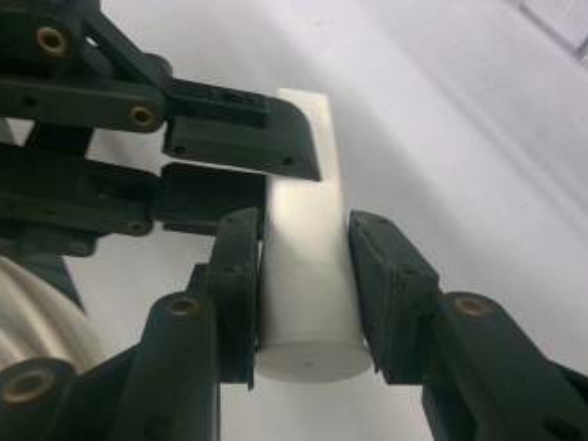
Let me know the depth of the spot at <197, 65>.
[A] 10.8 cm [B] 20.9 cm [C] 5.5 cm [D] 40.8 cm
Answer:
B
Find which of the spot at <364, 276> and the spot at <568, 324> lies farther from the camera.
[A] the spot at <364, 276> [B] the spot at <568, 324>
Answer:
B
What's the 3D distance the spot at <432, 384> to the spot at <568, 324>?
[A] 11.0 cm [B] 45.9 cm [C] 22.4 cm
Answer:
A
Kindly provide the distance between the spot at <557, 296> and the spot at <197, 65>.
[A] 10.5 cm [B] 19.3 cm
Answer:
B
